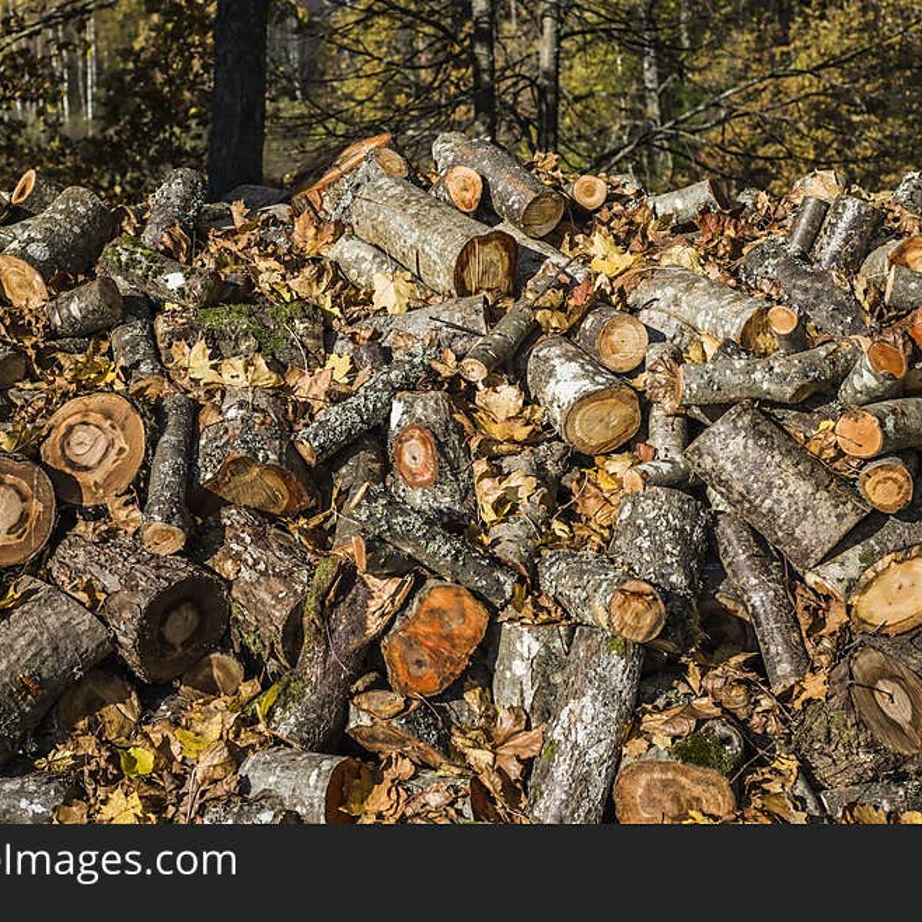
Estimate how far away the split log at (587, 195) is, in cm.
764.5
